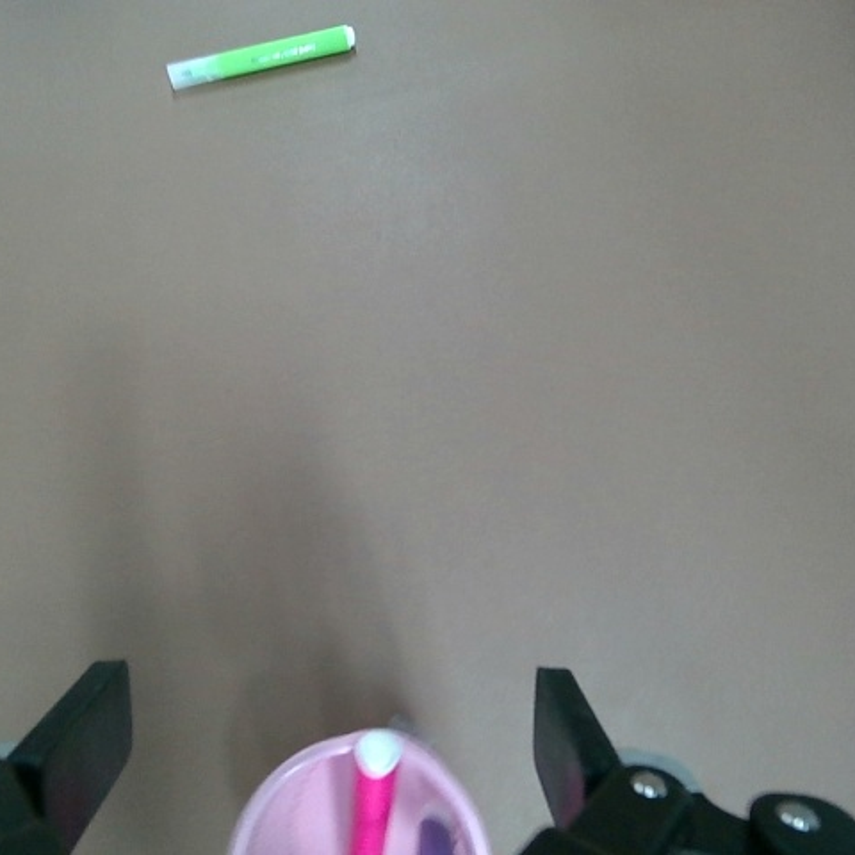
1. Which way is the magenta pen at x=374, y=800 from the hand, and how far along each of the hand's axes, in millimeters?
Right: 8 mm, down: 87 mm, forward: 79 mm
2. lateral offset of the holder at x=278, y=813 from the gripper fingers, in millimeters?
Left: 27 mm
3. How deep is the holder at x=278, y=813 relative to the fingertips, in the gripper's pointing direction, in millimeters?
79 mm
